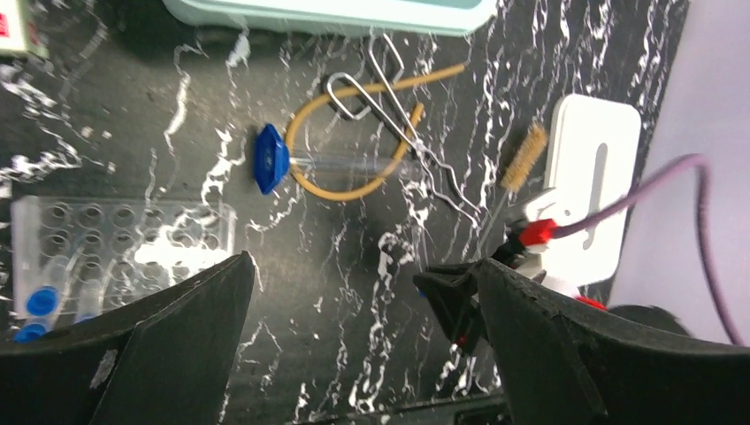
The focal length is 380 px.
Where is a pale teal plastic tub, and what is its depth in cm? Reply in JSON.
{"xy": [352, 18], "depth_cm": 20.3}
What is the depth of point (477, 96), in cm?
45.2
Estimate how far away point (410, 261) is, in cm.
44.4
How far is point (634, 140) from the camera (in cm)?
62.3
